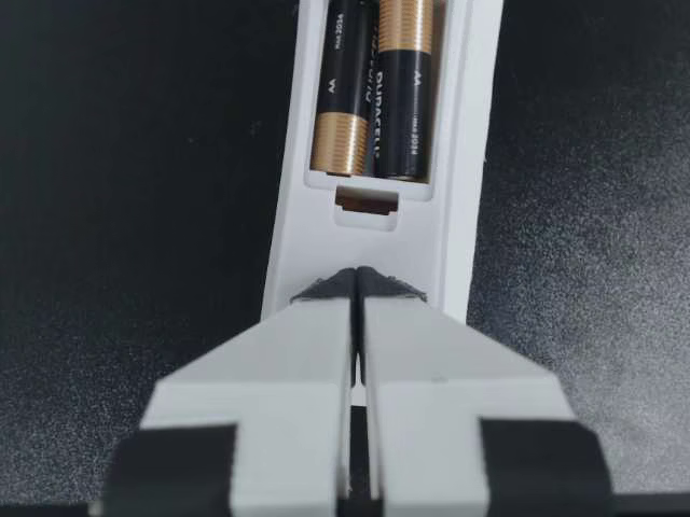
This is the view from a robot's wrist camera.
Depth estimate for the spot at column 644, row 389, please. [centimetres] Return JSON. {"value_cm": 20.1}
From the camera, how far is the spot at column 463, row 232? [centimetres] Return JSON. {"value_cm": 18.8}
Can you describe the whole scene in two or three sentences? A white, remote-like device lies on a dark, speckled surface with its battery compartment open, showing black and copper-coloured batteries inside. The white and black fingers of a gripper reach in from the bottom of the view, over the lower part of the device.
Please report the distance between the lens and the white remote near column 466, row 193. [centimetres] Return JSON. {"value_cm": 18.8}
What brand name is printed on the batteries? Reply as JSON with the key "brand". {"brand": "Duracell"}
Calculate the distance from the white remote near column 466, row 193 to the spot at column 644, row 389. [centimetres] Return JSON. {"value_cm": 7.9}
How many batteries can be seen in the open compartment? There are two batteries in the compartment.
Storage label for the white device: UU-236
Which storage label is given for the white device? The white device's storage label is UU-236.
